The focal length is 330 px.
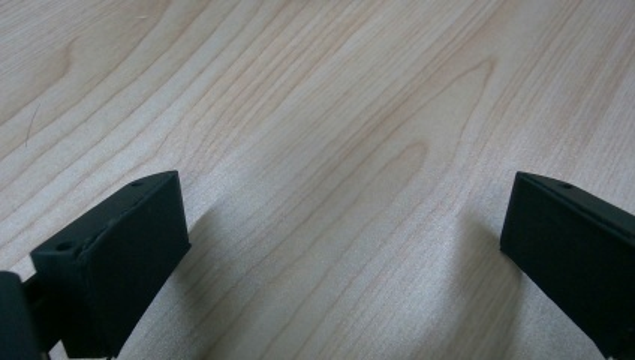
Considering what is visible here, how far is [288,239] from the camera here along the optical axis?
98 mm

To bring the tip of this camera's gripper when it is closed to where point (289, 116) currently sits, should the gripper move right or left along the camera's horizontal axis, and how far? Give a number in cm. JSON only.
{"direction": "left", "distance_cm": 1.9}

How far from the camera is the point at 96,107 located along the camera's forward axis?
116 mm

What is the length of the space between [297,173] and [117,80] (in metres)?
0.078

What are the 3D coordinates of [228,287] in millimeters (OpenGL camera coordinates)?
(-25, -30, -92)

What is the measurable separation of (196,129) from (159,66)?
34 millimetres

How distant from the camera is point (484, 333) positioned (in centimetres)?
8.7

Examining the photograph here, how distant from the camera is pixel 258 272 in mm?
94

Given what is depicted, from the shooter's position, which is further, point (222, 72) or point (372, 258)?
point (222, 72)

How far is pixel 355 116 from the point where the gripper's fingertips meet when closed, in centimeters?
3.0

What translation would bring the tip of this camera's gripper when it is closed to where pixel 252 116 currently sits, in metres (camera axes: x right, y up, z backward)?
(-0.033, 0.030, -0.001)

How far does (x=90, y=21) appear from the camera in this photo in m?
0.132

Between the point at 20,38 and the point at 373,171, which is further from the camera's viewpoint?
the point at 20,38

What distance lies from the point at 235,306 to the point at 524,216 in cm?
7.8

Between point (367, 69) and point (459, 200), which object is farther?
point (367, 69)

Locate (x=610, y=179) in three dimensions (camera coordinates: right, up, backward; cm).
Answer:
(9.6, 0.0, -10.6)

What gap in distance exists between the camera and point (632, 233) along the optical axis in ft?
0.190

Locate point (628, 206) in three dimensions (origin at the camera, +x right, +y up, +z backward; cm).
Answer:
(9.9, -0.8, -10.3)

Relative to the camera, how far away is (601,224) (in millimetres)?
62

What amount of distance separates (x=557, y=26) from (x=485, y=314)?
0.404ft

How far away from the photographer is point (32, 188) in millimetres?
103

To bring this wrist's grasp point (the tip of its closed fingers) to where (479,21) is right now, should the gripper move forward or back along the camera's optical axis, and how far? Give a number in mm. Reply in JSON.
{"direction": "forward", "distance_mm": 21}

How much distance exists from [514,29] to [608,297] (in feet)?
0.375

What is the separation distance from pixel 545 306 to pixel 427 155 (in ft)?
0.180

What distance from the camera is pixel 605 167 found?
0.355 feet
